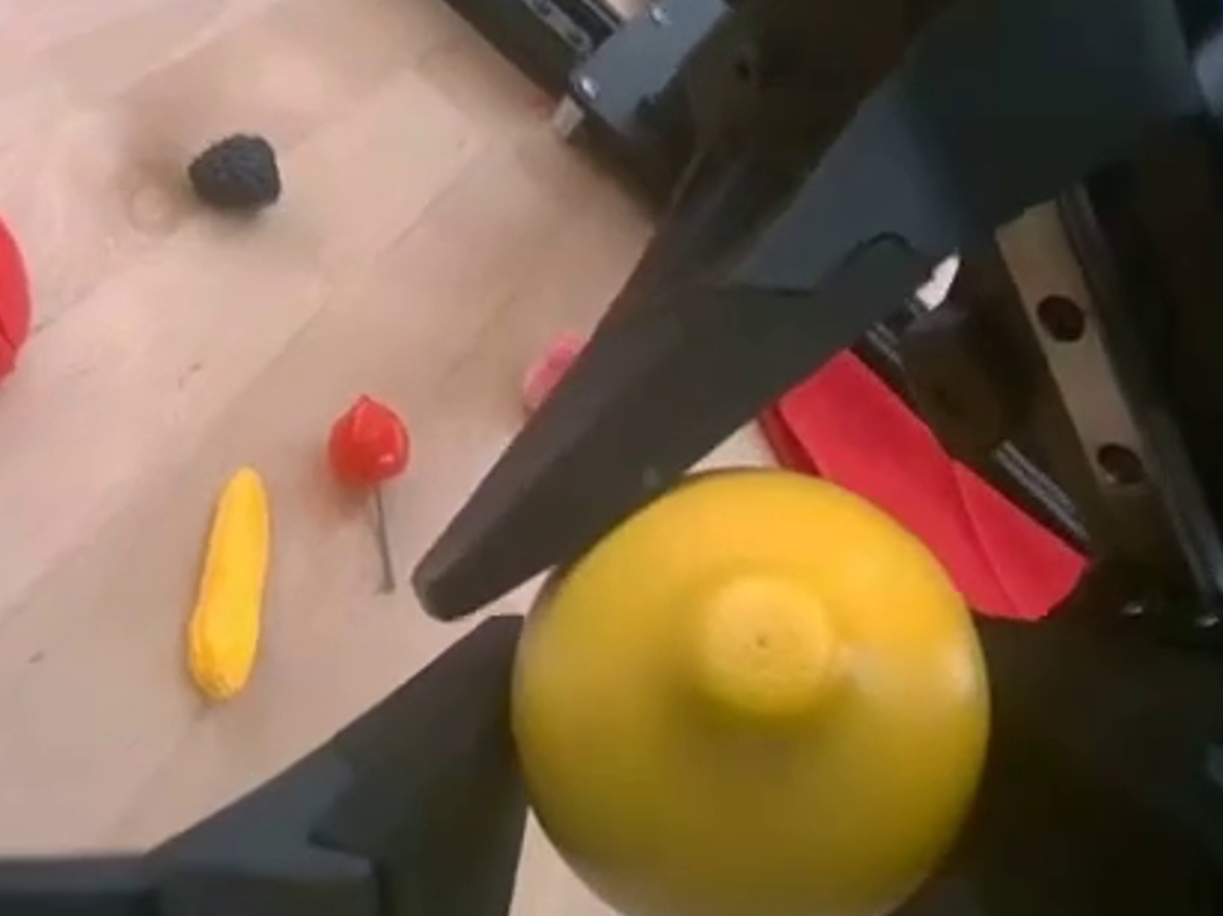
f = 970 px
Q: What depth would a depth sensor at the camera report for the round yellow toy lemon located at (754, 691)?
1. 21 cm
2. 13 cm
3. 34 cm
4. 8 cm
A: 4.
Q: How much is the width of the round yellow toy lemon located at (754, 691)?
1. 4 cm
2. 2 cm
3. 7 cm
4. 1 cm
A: 1.
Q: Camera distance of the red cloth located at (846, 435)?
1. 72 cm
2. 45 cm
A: 2.
